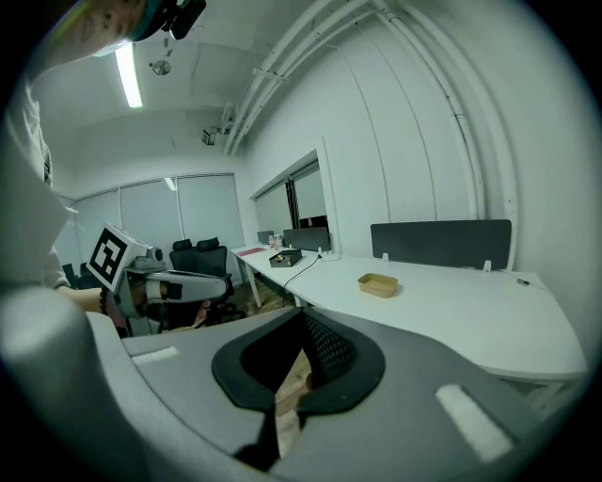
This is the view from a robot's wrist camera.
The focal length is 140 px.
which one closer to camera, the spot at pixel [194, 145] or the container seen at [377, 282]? the container seen at [377, 282]
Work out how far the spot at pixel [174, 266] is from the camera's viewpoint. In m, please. ~1.87 metres
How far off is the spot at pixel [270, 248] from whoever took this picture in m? ~2.12 metres
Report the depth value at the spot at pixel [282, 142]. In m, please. ~1.69 metres
